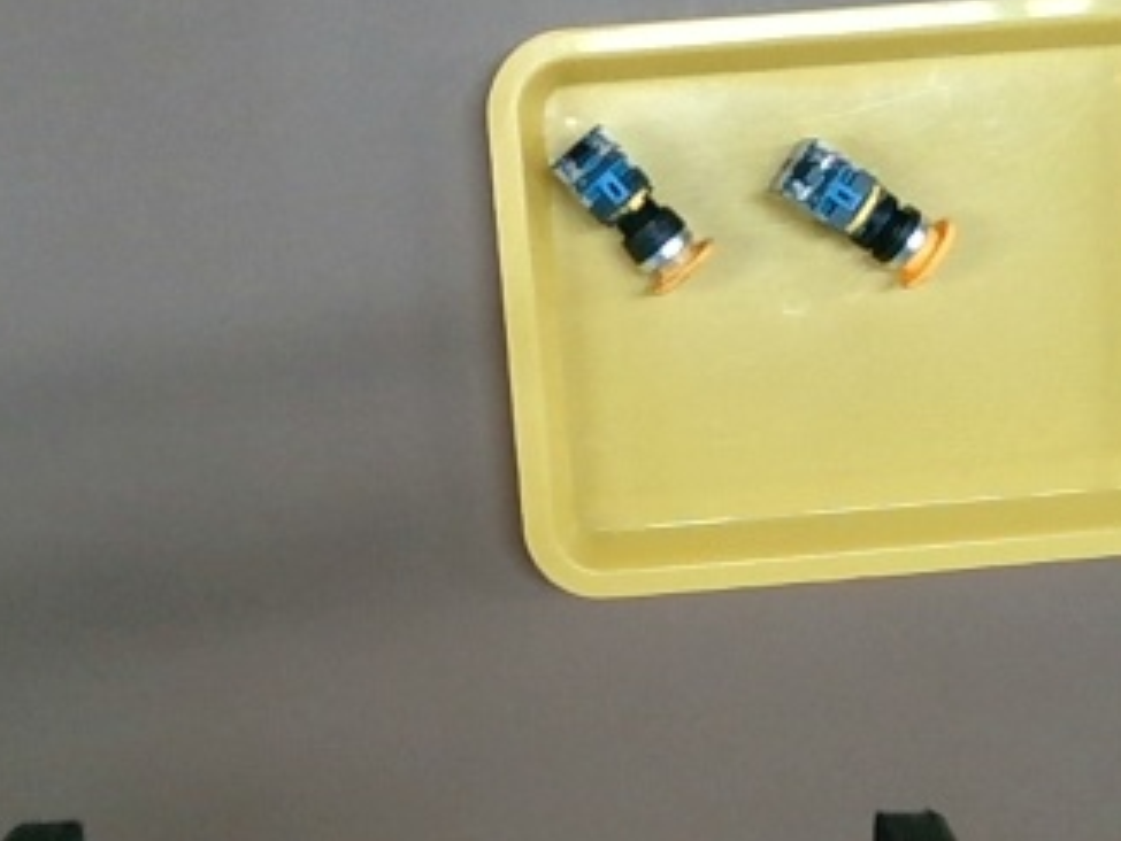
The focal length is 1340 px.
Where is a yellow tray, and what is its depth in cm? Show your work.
Location: (788, 418)
Edges: (850, 12), (892, 573)
Apparent size = sqrt((892 - 850)**2 + (573 - 12)**2) = 563 px
Actual size ~ 26.3 cm
Depth = focal length * actual size / apparent size = 1340 * 26.3 / 563 = 62.6 cm
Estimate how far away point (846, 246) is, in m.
0.636
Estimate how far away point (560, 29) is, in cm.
59.4
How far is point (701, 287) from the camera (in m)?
0.638
